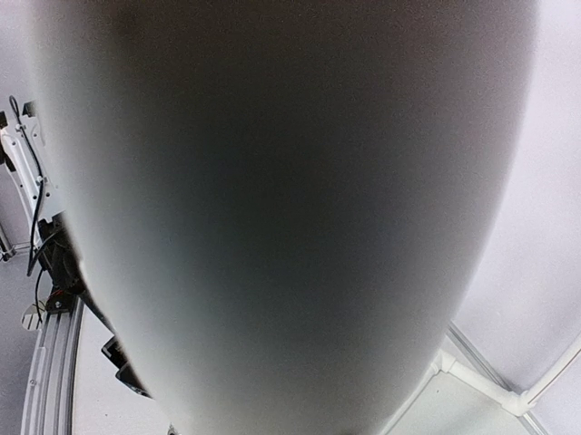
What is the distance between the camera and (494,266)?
1.543ft

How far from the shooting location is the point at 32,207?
29.9cm

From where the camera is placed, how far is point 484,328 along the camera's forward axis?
0.500m

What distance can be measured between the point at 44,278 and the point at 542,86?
1.059m

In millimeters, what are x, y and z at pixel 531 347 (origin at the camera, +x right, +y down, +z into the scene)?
(426, 223, 389)

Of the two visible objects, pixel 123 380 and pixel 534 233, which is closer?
pixel 123 380

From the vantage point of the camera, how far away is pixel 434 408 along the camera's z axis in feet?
1.299

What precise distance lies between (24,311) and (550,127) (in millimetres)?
1038

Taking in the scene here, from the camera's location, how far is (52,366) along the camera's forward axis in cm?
41.8

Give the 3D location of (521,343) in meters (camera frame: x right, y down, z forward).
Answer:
(0.419, 0.220, 0.411)

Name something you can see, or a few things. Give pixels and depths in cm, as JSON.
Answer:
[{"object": "thin white frame pipe", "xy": [490, 385], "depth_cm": 41.1}, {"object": "metal rail", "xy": [45, 362], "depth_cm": 42.0}]

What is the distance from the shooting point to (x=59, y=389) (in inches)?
15.20

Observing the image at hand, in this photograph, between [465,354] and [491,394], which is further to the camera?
[465,354]

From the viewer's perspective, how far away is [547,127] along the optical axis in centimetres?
32.6

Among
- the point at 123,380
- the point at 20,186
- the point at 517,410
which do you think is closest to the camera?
the point at 123,380

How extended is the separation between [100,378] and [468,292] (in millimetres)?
706

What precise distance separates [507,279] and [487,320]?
10.2 centimetres

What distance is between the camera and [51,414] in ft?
1.124
